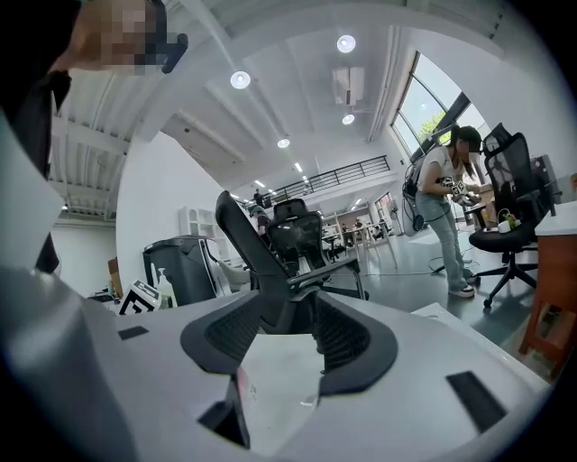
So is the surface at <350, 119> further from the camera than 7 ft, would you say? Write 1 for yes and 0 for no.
1
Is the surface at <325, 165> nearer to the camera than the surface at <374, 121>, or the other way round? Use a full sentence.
Between the surface at <374, 121> and the surface at <325, 165>, the lens is nearest to the surface at <374, 121>.
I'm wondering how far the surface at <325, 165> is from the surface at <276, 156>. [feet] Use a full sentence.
Going straight from the surface at <276, 156> to the surface at <325, 165> covers 7.8 ft.
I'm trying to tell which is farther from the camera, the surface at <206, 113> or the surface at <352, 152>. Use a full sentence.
Comparing the surface at <206, 113> with the surface at <352, 152>, the object at greater depth is the surface at <352, 152>.
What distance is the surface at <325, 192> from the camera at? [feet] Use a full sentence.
The surface at <325, 192> sits 18.2 ft from the camera.
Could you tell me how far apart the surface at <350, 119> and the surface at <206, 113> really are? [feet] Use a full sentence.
The segment joining the surface at <350, 119> and the surface at <206, 113> has a length of 17.4 ft.
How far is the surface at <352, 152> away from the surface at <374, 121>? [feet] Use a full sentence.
Between the surface at <352, 152> and the surface at <374, 121>, the distance is 5.4 ft.
